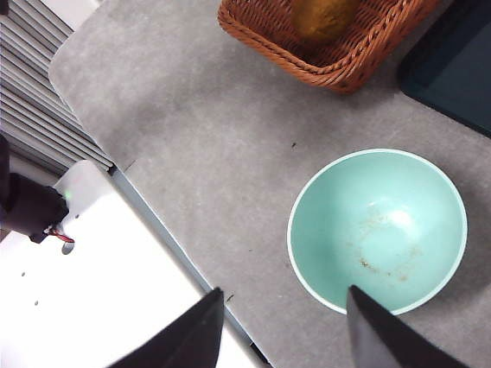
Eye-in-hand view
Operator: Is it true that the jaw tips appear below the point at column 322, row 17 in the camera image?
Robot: yes
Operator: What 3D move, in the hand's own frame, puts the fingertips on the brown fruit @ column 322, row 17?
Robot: right by 3.6 centimeters, up by 10.4 centimeters and forward by 30.3 centimeters
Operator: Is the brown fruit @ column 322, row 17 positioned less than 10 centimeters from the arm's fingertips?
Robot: no
